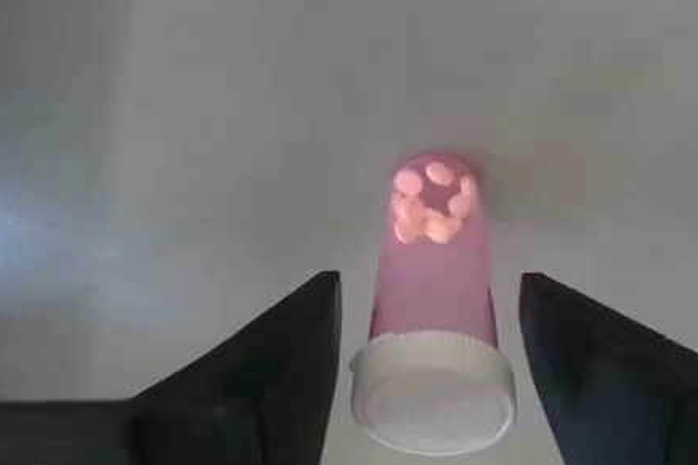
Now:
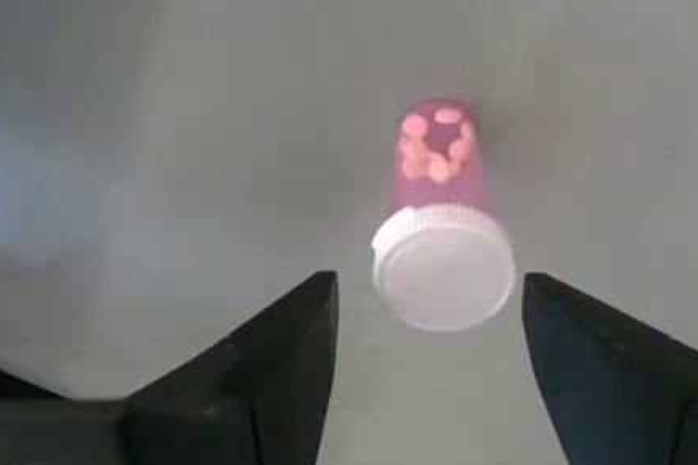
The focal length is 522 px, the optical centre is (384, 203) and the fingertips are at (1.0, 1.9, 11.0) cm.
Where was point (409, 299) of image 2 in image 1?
[394, 428]
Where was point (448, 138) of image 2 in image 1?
[447, 195]
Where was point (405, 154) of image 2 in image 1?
[398, 214]
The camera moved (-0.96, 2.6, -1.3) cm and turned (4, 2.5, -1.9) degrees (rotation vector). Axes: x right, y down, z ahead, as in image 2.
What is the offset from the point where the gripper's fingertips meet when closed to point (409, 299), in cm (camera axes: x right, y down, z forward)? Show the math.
In image 1: (394, 428)
Lens distortion: small
Without the rotation = (394, 428) rotated by (-4, -2.5, 1.9) degrees = (363, 473)
Disparity in y = 473 - 299 = 174 px
Pixels from centre = 473 - 203 = 270 px
Depth = (focal length · move down - pixels from centre · move ahead) / disparity = (522 · 2.6 - 270 · (-1.3)) / 174 = (1357.2 - (-351)) / 174 = 1708.2 / 174 = 9.8 cm
Right of the camera = (x - centre x) · depth / focal length = (409 - 384) · 9.8 / 522 = 0.5 cm
Down from the camera = (y - centre y) · depth / focal length = (299 - 203) · 9.8 / 522 = 1.8 cm
From the fingertips = (right, down, depth) - fingertips = (0.5, 1.8, 9.8) - (1.0, 1.9, 11.0) = (-0.5, -0.1, -1.2) cm
Between the fingers? yes
